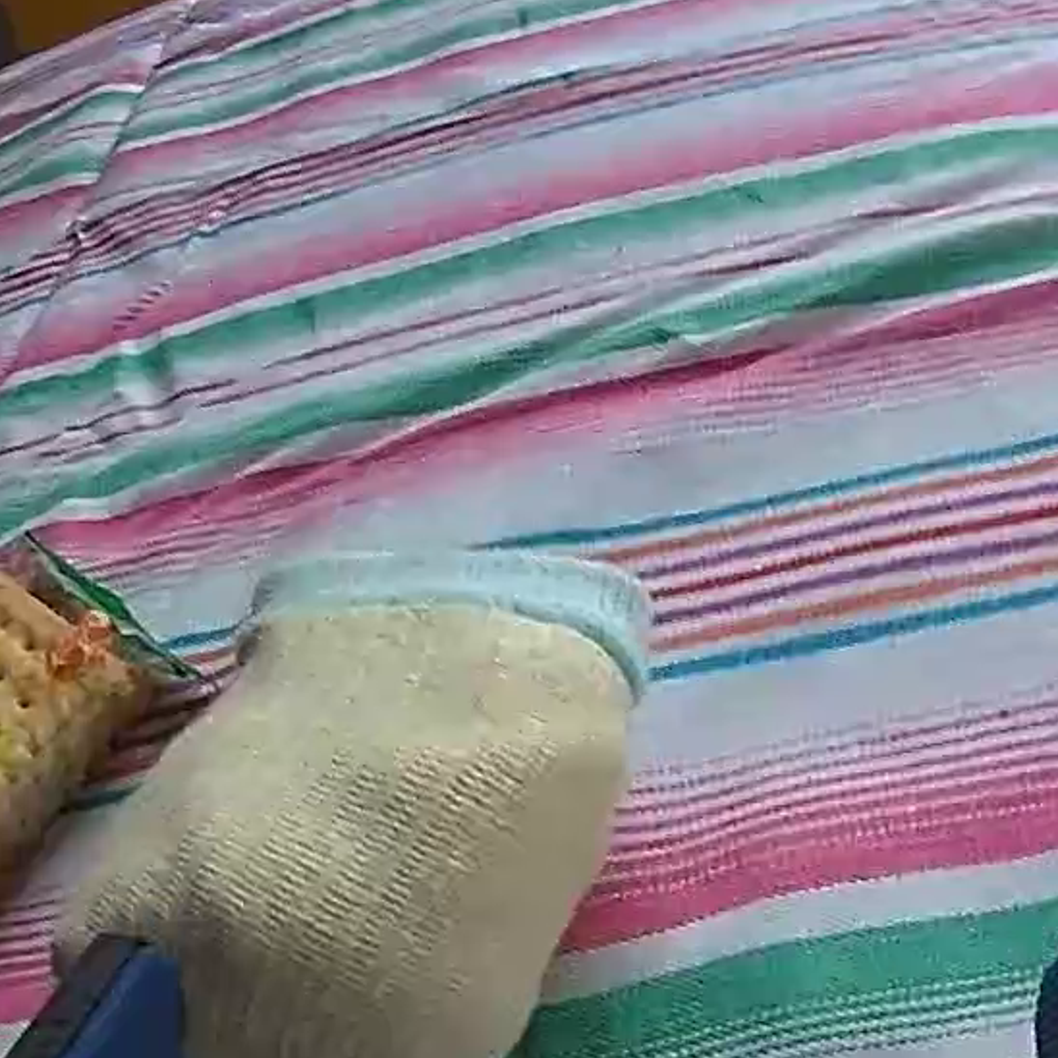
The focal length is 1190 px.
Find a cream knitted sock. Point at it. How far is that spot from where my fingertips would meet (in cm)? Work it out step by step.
Where the fingertips would meet: at (616, 942), depth ≈ 12.9 cm
Cream knitted sock: at (379, 804), depth ≈ 11.3 cm
Forward = object depth - fingertip depth = 11.3 - 12.9 = -1.6 cm
Right of the fingertips ≈ -2.3 cm
Down from the fingertips ≈ -1.8 cm
Total distance = √(forward² + right² + down²) = √((-1.6)² + (-2.3)² + (-1.8)²) = 3.3 cm
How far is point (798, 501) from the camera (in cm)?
18.6
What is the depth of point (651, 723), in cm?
16.5
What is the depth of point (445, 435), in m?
0.216
